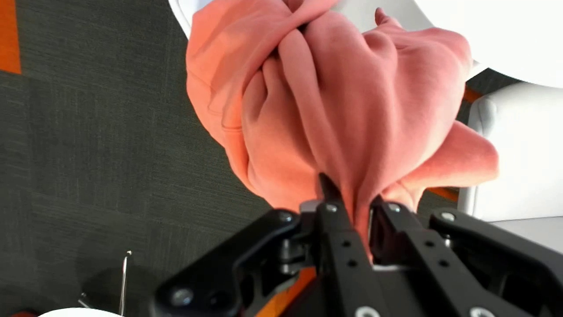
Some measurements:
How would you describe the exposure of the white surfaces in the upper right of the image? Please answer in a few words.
Very bright, overexposed

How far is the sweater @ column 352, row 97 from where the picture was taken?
~0.175 m

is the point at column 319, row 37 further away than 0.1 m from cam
yes

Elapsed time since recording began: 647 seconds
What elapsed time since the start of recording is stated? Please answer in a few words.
647 seconds

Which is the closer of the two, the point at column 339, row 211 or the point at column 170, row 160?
the point at column 339, row 211

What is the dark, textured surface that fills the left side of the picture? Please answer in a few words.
Dark grey carpeted floor

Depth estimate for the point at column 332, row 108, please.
~0.177 m

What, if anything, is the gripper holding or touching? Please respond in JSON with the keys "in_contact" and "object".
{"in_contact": true, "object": "coral-pink cloth item"}

